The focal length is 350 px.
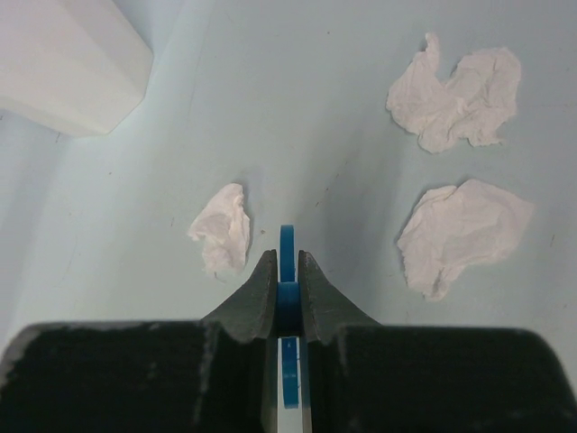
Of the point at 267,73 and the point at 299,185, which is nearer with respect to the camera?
the point at 299,185

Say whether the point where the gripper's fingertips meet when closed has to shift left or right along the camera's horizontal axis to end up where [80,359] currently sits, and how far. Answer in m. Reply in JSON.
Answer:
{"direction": "left", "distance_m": 0.019}

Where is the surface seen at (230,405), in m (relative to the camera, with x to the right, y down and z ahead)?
(-0.010, 0.030, 0.056)

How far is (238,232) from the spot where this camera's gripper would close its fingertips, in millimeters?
192

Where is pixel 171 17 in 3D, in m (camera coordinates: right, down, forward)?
(-0.155, -0.258, 0.448)

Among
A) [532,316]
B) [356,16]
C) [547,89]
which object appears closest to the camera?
[532,316]

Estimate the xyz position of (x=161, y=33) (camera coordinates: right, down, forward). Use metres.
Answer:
(-0.167, -0.237, 0.447)

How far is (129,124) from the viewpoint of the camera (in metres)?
0.424

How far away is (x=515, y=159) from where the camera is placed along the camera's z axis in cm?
27.1

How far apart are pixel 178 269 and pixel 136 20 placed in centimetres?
35.4

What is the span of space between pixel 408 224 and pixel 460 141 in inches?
3.22

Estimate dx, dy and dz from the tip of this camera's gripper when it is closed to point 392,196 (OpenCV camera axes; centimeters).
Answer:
(8.5, -3.6, 14.6)

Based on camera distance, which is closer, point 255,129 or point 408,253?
point 408,253

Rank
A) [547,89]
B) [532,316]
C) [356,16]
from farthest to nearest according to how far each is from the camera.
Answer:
[356,16]
[547,89]
[532,316]

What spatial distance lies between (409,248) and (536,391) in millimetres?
249

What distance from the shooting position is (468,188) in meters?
0.271

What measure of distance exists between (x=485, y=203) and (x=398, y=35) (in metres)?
0.182

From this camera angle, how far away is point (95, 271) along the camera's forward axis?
1.261ft

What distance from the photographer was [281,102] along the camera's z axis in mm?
357

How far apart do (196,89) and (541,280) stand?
14.81 inches

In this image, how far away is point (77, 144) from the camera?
446 millimetres

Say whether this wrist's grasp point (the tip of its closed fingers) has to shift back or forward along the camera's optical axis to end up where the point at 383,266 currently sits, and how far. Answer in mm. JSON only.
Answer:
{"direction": "forward", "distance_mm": 134}

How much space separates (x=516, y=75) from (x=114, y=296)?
42.2 cm

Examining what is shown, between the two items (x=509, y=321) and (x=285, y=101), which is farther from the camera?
(x=285, y=101)

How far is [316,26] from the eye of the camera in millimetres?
367

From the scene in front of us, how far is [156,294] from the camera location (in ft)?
1.148

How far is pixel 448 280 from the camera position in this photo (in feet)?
0.859
